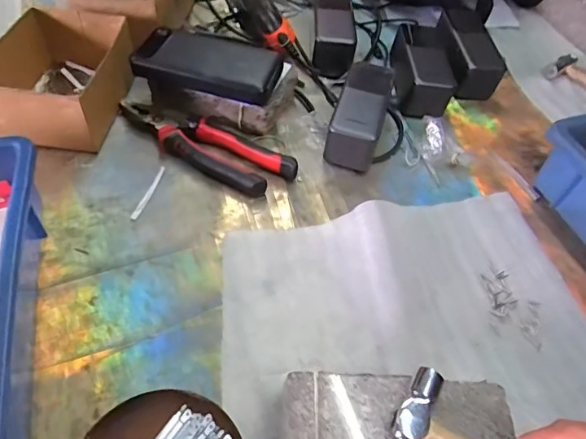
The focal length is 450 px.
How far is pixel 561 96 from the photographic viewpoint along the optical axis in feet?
2.090

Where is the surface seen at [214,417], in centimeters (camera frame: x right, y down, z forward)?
(-5.6, 14.2, 32.4)

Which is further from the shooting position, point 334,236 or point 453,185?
point 453,185

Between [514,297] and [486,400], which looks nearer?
[486,400]

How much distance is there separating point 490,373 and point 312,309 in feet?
0.512

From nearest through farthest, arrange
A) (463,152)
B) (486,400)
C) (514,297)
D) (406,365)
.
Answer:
1. (486,400)
2. (406,365)
3. (514,297)
4. (463,152)

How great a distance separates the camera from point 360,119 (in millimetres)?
475

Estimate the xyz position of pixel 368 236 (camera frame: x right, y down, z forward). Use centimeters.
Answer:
(6.9, 1.6, 41.6)

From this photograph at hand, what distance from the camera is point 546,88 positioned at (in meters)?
0.648

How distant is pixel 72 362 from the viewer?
0.355 metres

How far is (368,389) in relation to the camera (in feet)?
0.983

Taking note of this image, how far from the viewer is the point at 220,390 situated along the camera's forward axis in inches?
13.73

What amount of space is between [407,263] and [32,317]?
324 millimetres

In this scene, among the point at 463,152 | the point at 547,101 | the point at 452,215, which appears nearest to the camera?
the point at 452,215

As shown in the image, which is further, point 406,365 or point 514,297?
point 514,297

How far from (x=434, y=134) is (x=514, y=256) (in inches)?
6.15

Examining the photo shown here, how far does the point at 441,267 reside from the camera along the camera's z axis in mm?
426

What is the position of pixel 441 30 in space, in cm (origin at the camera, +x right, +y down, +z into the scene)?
(20.8, -26.5, 63.9)

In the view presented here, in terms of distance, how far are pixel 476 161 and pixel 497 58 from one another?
151mm

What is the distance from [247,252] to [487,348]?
227 millimetres

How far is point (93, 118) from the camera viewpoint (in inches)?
18.25

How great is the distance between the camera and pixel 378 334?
383 mm

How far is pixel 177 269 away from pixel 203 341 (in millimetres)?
77
